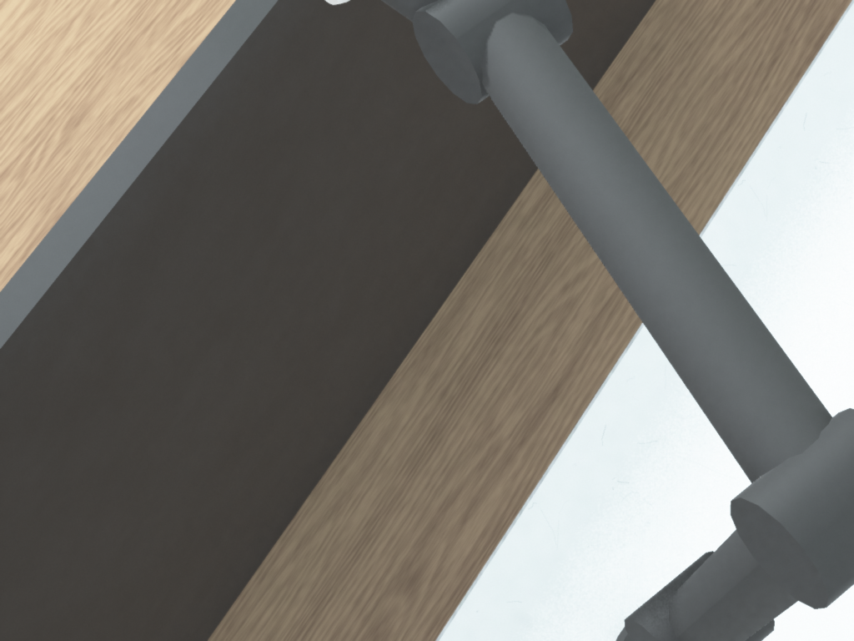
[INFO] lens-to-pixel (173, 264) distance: 108 centimeters.
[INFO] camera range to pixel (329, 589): 173 centimeters.
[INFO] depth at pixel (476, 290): 185 centimeters.
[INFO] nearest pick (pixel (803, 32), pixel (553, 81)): Pixel (553, 81).
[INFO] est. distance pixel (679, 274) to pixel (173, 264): 44 centimeters.
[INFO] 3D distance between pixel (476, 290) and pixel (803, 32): 48 centimeters.
